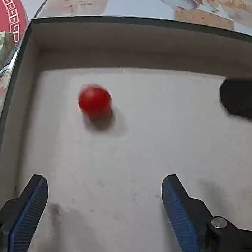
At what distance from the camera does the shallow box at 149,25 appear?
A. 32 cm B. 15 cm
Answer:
B.
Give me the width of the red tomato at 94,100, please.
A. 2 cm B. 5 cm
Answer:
A.
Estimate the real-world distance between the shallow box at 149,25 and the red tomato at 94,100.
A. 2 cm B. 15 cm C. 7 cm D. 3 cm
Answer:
C.
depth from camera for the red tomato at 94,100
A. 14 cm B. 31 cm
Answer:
A.
